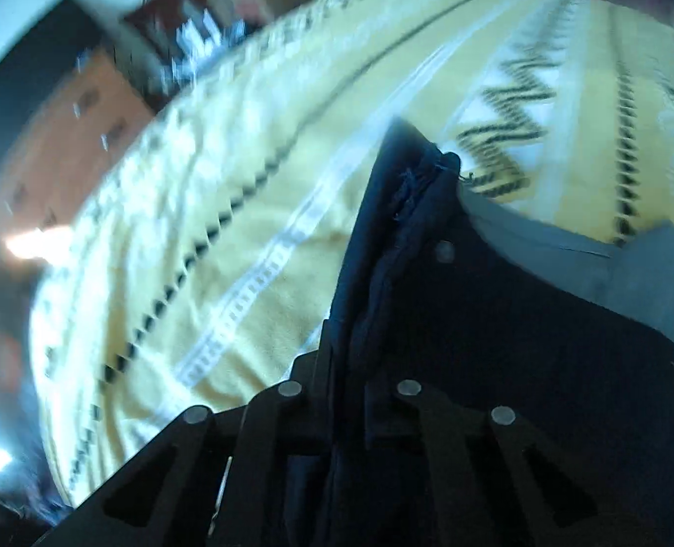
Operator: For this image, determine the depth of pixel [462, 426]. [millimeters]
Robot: Around 65 millimeters.
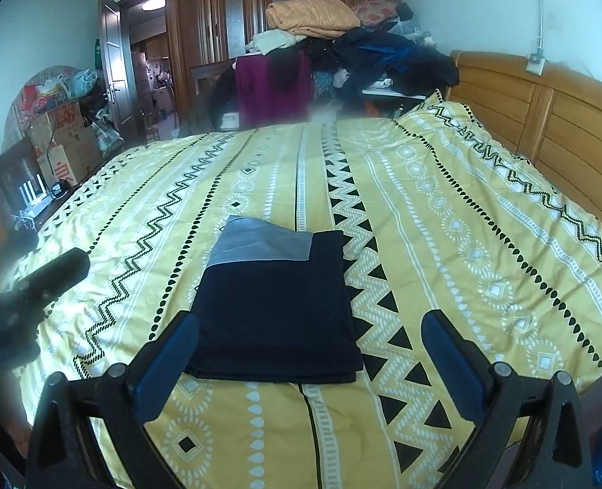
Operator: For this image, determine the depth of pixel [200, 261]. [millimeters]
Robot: Around 509 millimeters.
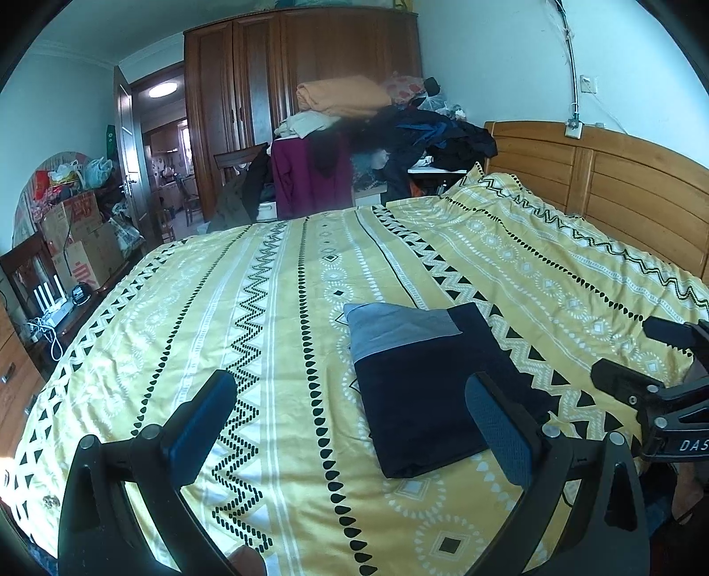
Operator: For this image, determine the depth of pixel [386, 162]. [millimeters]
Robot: Around 1444 millimeters.
